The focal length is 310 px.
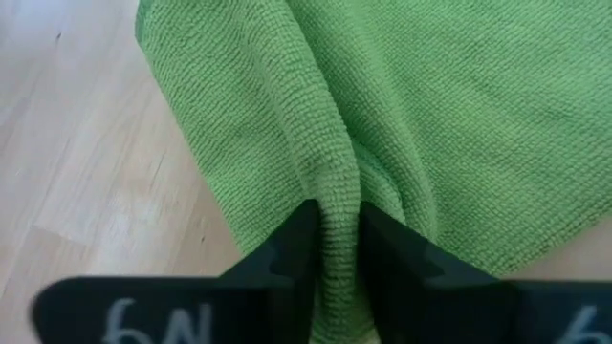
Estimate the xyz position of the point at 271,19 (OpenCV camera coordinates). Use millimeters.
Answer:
(-11, -50, 101)

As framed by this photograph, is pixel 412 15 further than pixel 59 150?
No

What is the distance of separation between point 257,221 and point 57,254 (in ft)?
0.344

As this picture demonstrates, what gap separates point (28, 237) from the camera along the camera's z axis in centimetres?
14.8

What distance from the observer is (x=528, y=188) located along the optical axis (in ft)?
0.322

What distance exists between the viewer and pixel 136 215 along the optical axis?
135 mm

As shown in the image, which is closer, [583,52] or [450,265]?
[450,265]

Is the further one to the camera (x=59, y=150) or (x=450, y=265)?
(x=59, y=150)

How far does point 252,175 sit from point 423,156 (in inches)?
2.41

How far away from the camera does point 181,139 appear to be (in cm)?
13.9

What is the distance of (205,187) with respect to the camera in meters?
0.129

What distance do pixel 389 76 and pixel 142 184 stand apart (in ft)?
0.377

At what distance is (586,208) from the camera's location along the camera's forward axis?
0.092 m

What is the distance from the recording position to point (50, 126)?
16.3 centimetres

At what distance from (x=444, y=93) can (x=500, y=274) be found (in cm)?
6.4

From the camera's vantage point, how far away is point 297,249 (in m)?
0.072

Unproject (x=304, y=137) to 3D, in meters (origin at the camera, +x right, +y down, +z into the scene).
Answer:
(0.000, -0.011, 0.096)

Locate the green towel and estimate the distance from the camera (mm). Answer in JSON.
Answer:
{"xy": [329, 206], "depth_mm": 94}
